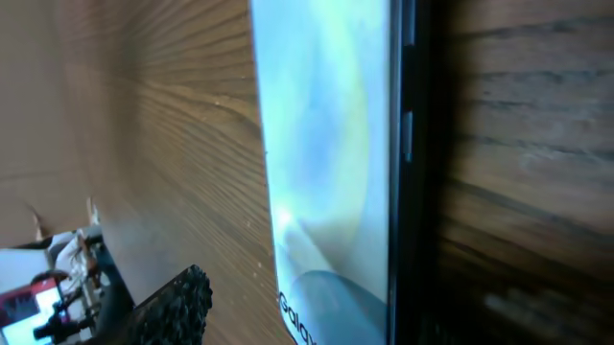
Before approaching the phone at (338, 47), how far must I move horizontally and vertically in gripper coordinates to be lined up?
Right 9 mm; up 67 mm.
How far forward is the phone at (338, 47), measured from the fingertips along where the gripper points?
Approx. 14 mm.
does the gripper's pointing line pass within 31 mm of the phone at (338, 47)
No.
